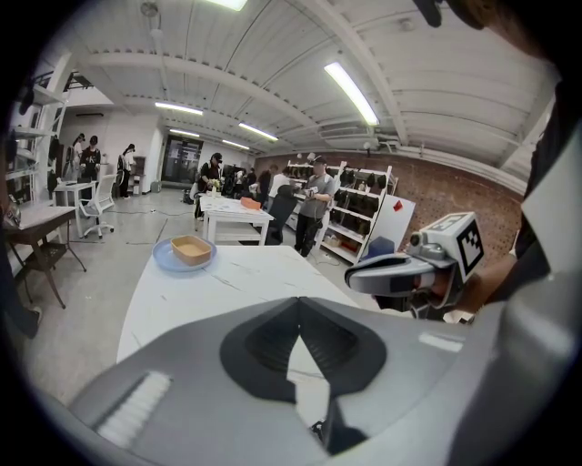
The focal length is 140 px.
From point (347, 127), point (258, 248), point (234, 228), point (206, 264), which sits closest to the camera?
point (206, 264)

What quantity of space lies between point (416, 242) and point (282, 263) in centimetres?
55.4

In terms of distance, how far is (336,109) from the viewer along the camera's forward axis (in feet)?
6.97

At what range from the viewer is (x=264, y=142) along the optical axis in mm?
4835

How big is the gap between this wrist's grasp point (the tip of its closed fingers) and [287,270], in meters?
0.50

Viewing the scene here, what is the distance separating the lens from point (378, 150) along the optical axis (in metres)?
2.49

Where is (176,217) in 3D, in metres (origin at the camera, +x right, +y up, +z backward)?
(-2.574, 0.306, -2.499)

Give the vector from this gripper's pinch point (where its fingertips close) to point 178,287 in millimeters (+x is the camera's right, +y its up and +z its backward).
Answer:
(-347, -114, -210)

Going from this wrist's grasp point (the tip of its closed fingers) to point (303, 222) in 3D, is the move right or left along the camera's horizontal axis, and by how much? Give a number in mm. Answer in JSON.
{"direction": "right", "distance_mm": 153}

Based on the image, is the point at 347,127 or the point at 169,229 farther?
the point at 347,127

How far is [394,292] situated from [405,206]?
240.4 cm

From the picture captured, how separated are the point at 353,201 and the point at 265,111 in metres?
3.04

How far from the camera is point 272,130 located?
3853mm

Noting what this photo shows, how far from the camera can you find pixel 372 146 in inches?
96.64

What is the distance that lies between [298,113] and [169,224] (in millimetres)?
3459

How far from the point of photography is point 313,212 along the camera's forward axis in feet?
6.47

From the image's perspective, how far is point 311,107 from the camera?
2267 mm

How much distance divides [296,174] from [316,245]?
2.08 metres

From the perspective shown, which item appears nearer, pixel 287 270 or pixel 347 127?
pixel 287 270

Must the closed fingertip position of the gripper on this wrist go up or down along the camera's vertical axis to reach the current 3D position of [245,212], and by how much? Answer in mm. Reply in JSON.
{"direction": "up", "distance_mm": 223}

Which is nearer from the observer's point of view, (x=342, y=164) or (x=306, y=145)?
(x=342, y=164)

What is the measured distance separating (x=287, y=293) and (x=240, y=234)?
949mm

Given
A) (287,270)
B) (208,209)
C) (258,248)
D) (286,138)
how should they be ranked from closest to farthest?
(287,270)
(258,248)
(208,209)
(286,138)

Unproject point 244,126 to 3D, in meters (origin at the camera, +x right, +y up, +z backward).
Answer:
(-1.292, 2.765, -2.987)

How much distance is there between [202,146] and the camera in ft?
14.97

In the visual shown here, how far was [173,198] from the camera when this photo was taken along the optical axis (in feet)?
11.99

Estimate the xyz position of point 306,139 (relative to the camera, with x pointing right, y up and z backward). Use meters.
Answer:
(0.411, 2.945, -3.946)
